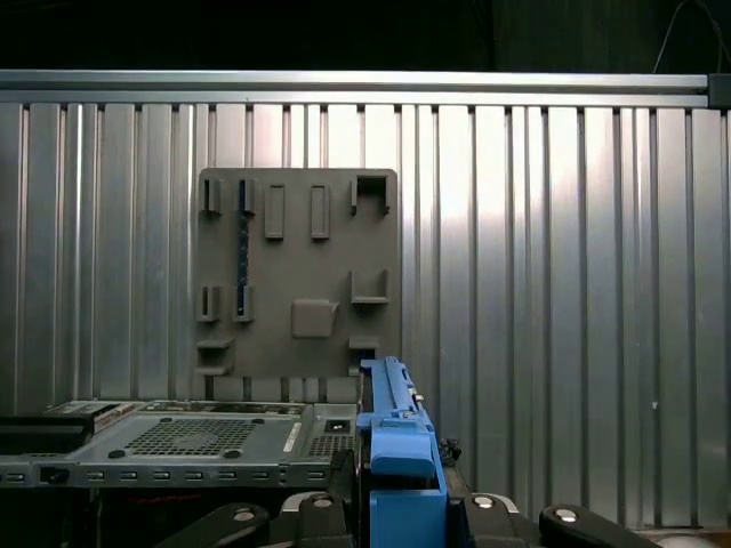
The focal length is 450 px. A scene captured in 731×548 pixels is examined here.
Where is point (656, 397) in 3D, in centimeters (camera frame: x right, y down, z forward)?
(31.1, 12.7, 47.8)

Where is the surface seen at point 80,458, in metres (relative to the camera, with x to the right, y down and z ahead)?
(-0.196, 0.124, 0.308)

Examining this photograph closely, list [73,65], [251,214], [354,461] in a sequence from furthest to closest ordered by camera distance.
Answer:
[73,65] → [251,214] → [354,461]

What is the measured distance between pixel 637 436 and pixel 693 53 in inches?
51.31

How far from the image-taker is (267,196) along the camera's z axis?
45.6cm

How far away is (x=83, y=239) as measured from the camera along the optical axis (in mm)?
472

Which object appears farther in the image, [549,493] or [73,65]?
[73,65]

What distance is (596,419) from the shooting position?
0.477m

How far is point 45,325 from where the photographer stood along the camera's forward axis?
0.471m

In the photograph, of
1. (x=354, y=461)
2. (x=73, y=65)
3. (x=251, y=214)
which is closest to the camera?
(x=354, y=461)

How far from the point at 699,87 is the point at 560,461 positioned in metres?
0.430

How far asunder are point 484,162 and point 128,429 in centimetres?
42.2

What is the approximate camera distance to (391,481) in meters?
0.125

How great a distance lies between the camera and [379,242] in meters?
0.469

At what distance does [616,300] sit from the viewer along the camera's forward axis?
1.571 ft

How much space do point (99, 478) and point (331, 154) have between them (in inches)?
13.77

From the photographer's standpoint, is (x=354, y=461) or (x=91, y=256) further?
(x=91, y=256)

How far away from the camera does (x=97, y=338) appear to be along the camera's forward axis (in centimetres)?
47.1

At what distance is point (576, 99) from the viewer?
19.01 inches

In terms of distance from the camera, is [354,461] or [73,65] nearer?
[354,461]

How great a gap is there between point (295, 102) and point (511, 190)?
0.248m

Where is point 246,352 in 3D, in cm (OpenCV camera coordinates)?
(-12.2, 7.5, 46.3)

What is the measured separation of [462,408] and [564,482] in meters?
0.136
